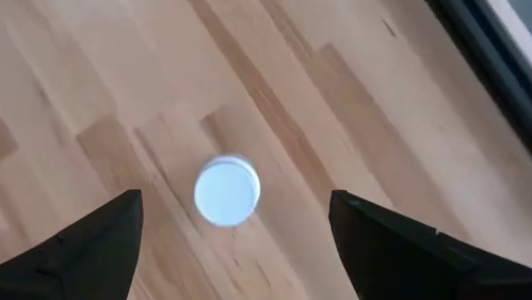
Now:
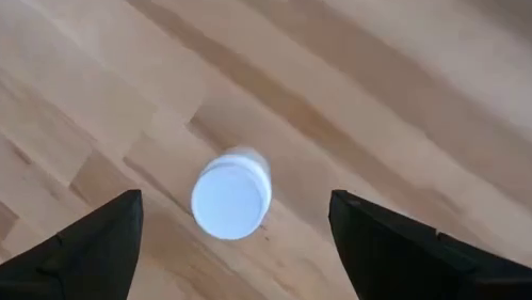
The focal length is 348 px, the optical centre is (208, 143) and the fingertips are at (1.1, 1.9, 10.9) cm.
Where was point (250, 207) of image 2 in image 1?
[243, 201]
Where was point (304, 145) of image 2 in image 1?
[290, 169]
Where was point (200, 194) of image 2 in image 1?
[205, 180]
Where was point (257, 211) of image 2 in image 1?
[248, 206]
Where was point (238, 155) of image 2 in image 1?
[239, 159]
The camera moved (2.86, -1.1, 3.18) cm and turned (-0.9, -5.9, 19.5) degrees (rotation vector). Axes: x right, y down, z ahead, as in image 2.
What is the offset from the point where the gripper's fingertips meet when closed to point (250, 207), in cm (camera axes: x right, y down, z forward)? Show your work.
Match in image 1: (243, 201)
Lens distortion: small
Without the rotation = (243, 201) rotated by (0.9, 5.9, -19.5) degrees = (296, 175)
Disparity in x = 296 - 250 = 46 px
Pixels from centre = 296 - 208 = 88 px
Depth = (focal length * move right - pixels from centre * move ahead) / disparity = (348 * 2.86 - 88 * 3.18) / 46 = (995.28 - 279.84) / 46 = 715.44 / 46 = 15.6 cm
Right of the camera = (x - centre x) * depth / focal length = (250 - 208) * 15.6 / 348 = 1.9 cm
Down from the camera = (y - centre y) * depth / focal length = (207 - 143) * 15.6 / 348 = 2.9 cm
From the fingertips = (right, down, depth) - fingertips = (1.9, 2.9, 15.6) - (1.1, 1.9, 10.9) = (0.8, 1.0, 4.7) cm
Is that point where the fingertips would close? no
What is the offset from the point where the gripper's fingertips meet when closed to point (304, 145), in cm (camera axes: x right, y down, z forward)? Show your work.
Match in image 1: (290, 169)
Lens distortion: small
Without the rotation = (290, 169) rotated by (0.9, 5.9, -19.5) degrees = (331, 128)
Disparity in x = 331 - 304 = 27 px
Pixels from centre = 331 - 208 = 123 px
Depth = (focal length * move right - pixels from centre * move ahead) / disparity = (348 * 2.86 - 123 * 3.18) / 27 = (995.28 - 391.14) / 27 = 604.14 / 27 = 22.4 cm
Right of the camera = (x - centre x) * depth / focal length = (304 - 208) * 22.4 / 348 = 6.2 cm
Down from the camera = (y - centre y) * depth / focal length = (145 - 143) * 22.4 / 348 = 0.1 cm
From the fingertips = (right, down, depth) - fingertips = (6.2, 0.1, 22.4) - (1.1, 1.9, 10.9) = (5.1, -1.8, 11.5) cm
Is that point where the fingertips would close? no
